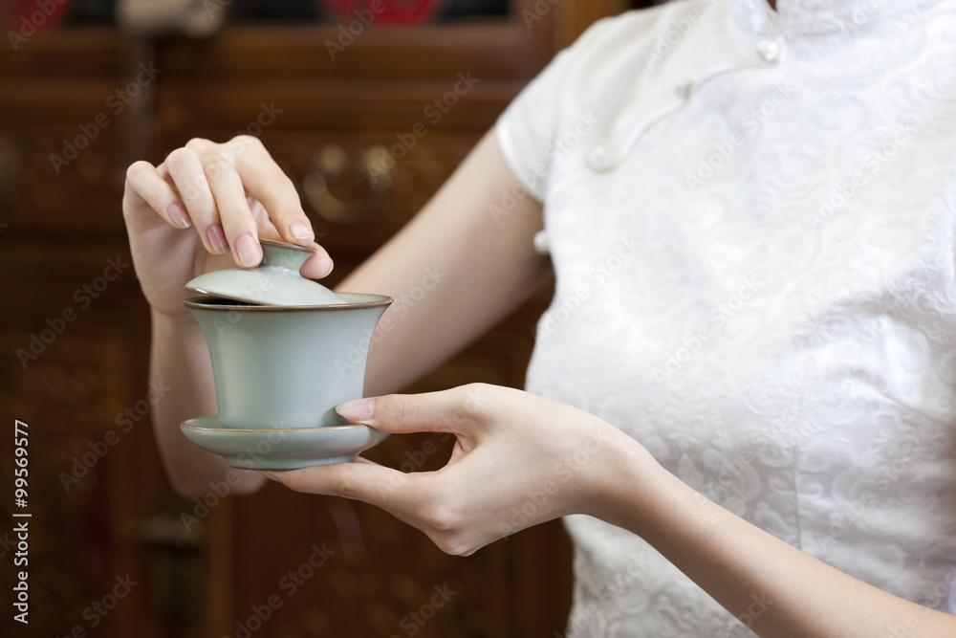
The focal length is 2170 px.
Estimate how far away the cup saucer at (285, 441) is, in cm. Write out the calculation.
Edges: (180, 426), (389, 437)
True size ≈ 9.7 cm
Apparent size = √((389 − 180)² + (437 − 426)²) = 209 px
Depth = focal length × true size / apparent size = 2170 × 9.7 / 209 = 100.7 cm
